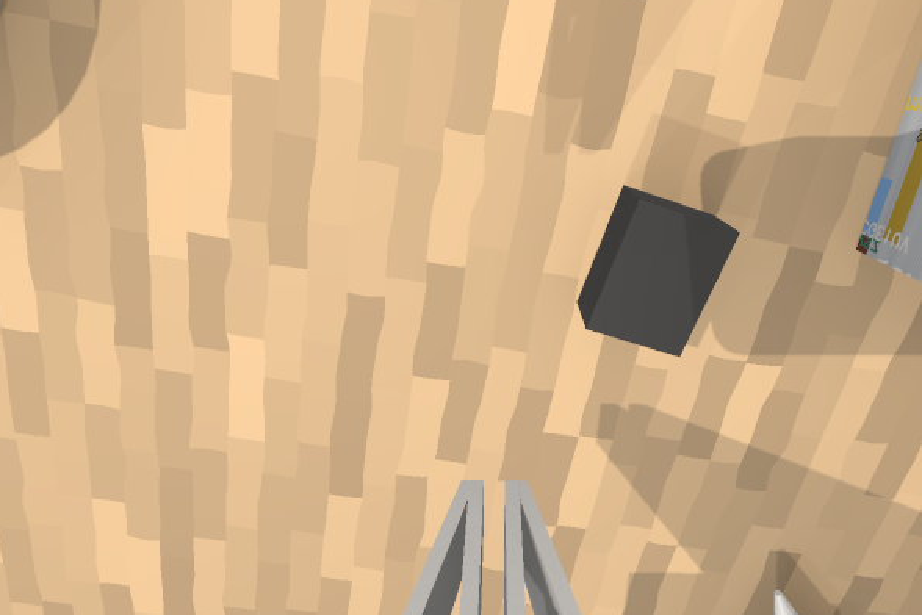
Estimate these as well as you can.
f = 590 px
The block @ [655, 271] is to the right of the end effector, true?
yes
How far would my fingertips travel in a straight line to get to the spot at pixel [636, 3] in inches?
It's 3.8 inches.
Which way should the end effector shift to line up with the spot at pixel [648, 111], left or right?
Right, no doubt.
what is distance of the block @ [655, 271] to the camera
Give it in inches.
Maybe 4.6 inches.
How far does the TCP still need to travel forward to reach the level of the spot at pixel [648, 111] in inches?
It's 2.2 inches.
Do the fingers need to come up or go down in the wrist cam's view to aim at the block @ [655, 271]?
Nudge it up.
